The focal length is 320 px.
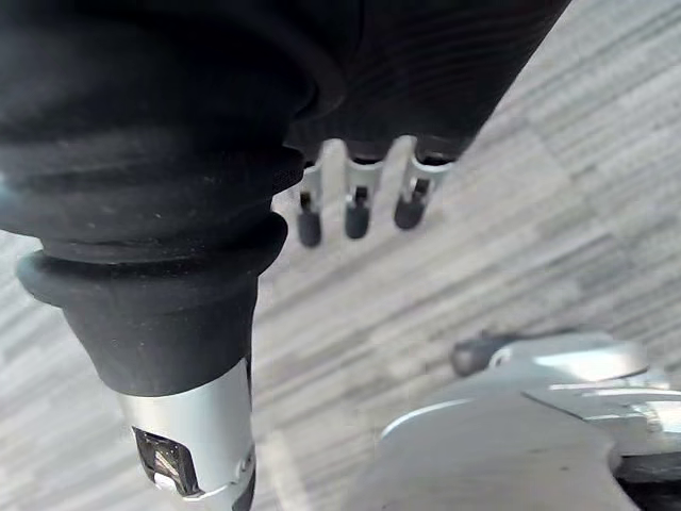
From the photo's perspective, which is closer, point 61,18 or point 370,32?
point 61,18

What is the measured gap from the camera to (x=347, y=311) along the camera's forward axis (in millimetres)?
562

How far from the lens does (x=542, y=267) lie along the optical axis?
478 millimetres

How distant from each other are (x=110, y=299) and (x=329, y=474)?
60.6 cm

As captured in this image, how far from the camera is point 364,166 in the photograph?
15.3 cm

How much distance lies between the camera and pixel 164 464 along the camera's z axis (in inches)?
2.75

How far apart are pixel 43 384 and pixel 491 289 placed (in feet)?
3.423

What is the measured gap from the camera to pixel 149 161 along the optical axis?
0.045 metres

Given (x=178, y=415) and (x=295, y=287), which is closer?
(x=178, y=415)

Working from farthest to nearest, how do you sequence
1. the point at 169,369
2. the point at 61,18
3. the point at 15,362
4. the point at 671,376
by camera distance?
the point at 15,362 > the point at 671,376 > the point at 169,369 > the point at 61,18

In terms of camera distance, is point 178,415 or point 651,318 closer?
point 178,415

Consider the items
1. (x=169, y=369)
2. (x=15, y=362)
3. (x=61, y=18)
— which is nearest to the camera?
(x=61, y=18)

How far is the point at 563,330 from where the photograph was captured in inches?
18.25

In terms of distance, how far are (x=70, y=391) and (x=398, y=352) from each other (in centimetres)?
78.1

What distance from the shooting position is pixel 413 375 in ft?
1.704

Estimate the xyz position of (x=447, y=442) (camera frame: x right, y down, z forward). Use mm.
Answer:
(72, 110, 202)

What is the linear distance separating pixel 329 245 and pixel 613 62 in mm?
519

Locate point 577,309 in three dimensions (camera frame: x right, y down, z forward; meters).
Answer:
(0.351, 0.059, 0.461)

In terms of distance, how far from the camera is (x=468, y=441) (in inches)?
7.68

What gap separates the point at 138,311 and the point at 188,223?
1.8 cm

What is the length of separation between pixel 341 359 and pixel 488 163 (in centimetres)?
40.5

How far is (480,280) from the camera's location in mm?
501

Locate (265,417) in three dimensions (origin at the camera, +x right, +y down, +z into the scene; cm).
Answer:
(-12.5, 27.7, 59.3)
